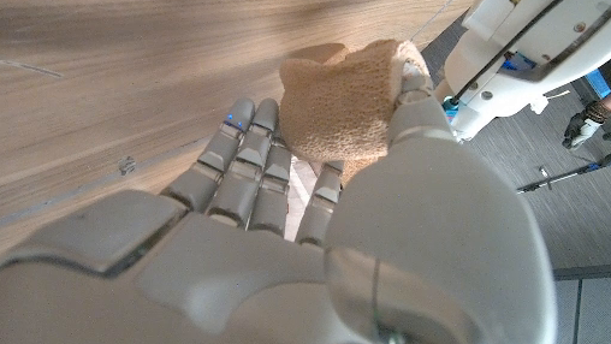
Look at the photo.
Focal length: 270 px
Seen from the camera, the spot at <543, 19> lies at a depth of 0.171 m.
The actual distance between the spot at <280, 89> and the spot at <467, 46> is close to 0.258 m.
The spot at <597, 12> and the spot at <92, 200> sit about 0.501 m from each other.
